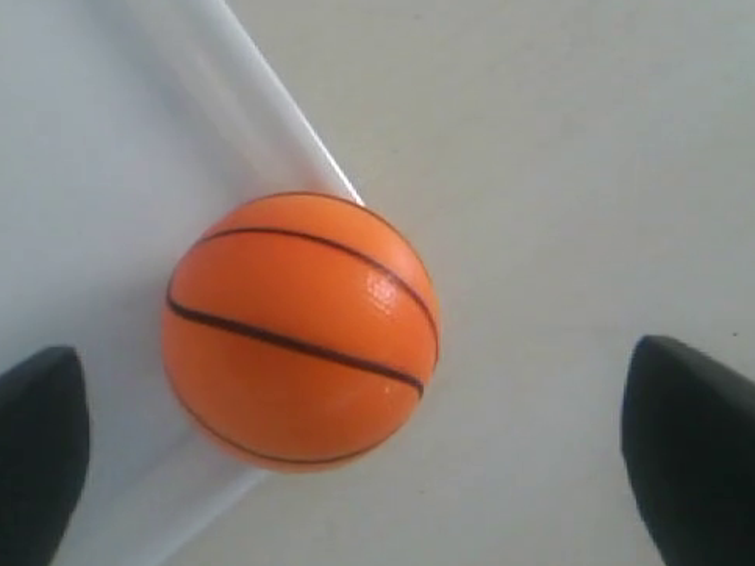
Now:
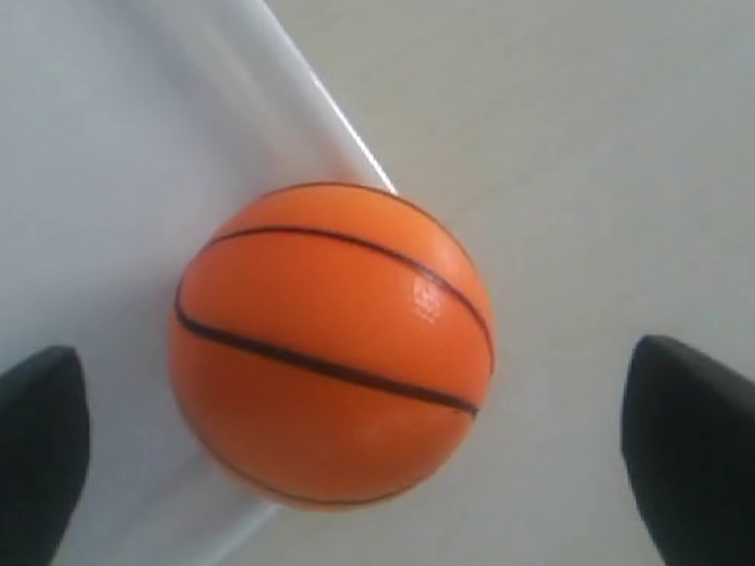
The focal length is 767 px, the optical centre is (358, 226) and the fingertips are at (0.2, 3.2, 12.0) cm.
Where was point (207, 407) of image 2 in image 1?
[196, 380]
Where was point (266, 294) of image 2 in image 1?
[247, 284]
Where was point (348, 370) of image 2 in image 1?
[316, 348]
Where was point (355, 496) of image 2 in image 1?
[324, 457]
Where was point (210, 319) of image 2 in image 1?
[200, 306]
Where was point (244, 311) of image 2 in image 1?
[228, 298]
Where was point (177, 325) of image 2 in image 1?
[169, 314]
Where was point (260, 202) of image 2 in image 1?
[242, 208]
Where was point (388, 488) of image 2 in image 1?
[351, 449]
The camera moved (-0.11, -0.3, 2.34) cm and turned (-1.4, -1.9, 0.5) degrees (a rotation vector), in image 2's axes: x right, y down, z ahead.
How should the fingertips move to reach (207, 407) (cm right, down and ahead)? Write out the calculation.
Match in image 1: (196, 380)
Lens distortion: small
Corrected for the turn = (196, 380) rotated by (1.4, 1.9, -0.5) degrees = (224, 361)
Parallax in y = 361 - 407 = -46 px
Pixels from centre = 361 - 226 = 135 px
Depth = (focal length * move down - pixels from centre * move ahead) / parallax = (767 * (-0.3) - 135 * 2.34) / (-46) = (-230.1 - 315.9) / (-46) = -546 / (-46) = 11.9 cm
Right of the camera = (x - centre x) * depth / focal length = (207 - 358) * 11.9 / 767 = -2.3 cm
Down from the camera = (y - centre y) * depth / focal length = (407 - 226) * 11.9 / 767 = 2.8 cm
From the fingertips = (right, down, depth) - fingertips = (-2.3, 2.8, 11.9) - (0.2, 3.2, 12.0) = (-2.5, -0.4, -0.1) cm
Between the fingers? maybe
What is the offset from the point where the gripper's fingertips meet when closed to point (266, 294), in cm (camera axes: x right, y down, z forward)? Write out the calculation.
Match in image 1: (247, 284)
Lens distortion: small
Corrected for the turn = (247, 284) rotated by (1.4, 1.9, -0.5) degrees = (273, 266)
Parallax in y = 266 - 294 = -28 px
Pixels from centre = 266 - 226 = 40 px
Depth = (focal length * move down - pixels from centre * move ahead) / parallax = (767 * (-0.3) - 40 * 2.34) / (-28) = (-230.1 - 93.6) / (-28) = -323.7 / (-28) = 11.6 cm
Right of the camera = (x - centre x) * depth / focal length = (266 - 358) * 11.6 / 767 = -1.4 cm
Down from the camera = (y - centre y) * depth / focal length = (294 - 226) * 11.6 / 767 = 1.0 cm
From the fingertips = (right, down, depth) - fingertips = (-1.4, 1.0, 11.6) - (0.2, 3.2, 12.0) = (-1.6, -2.2, -0.4) cm
Between the fingers? no
